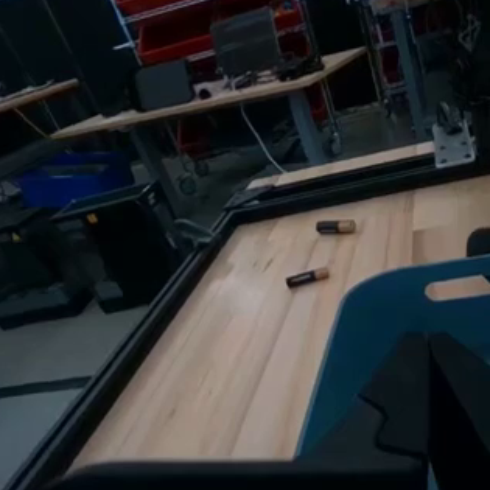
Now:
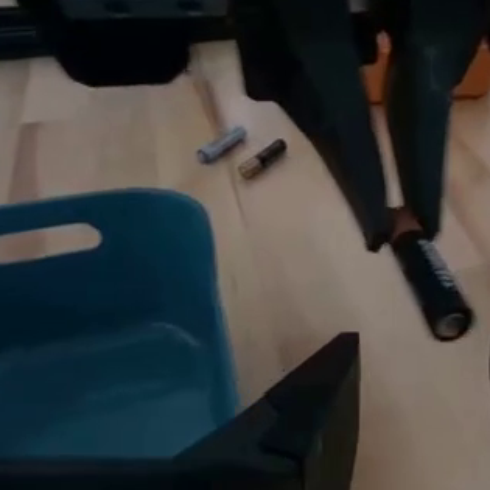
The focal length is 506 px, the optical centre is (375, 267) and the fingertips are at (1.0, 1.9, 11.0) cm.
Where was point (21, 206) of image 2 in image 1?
[456, 261]
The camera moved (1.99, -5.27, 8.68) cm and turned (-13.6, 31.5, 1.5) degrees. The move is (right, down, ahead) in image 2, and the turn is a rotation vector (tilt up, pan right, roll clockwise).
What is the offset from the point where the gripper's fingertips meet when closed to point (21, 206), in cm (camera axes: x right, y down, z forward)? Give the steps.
Match in image 1: (456, 261)
Lens distortion: small
Corrected for the turn = (456, 261) rotated by (13.6, -31.5, -1.5) degrees = (161, 132)
Shift in x = 161 - 21 = 140 px
Pixels from centre = 161 - 375 = -214 px
Depth = (focal length × move right - pixels from centre × move ahead) / shift = (506 × 1.99 - (-214) × 8.68) / 140 = (1006.94 - (-1857.52)) / 140 = 2864.46 / 140 = 20.5 cm
Right of the camera ≈ -14.6 cm
Down from the camera ≈ -2.5 cm
From the fingertips = (right, down, depth) - fingertips = (-14.6, -2.5, 20.5) - (1.0, 1.9, 11.0) = (-15.6, -4.4, 9.5) cm
Between the fingers? no
